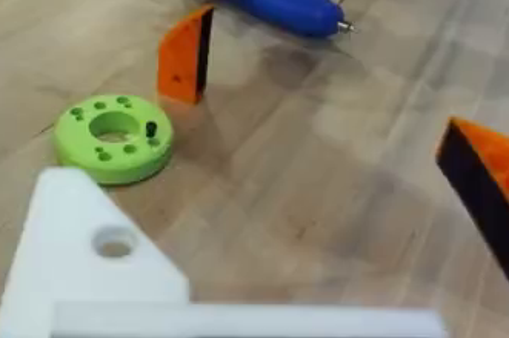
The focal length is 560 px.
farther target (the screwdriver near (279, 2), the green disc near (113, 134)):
the screwdriver
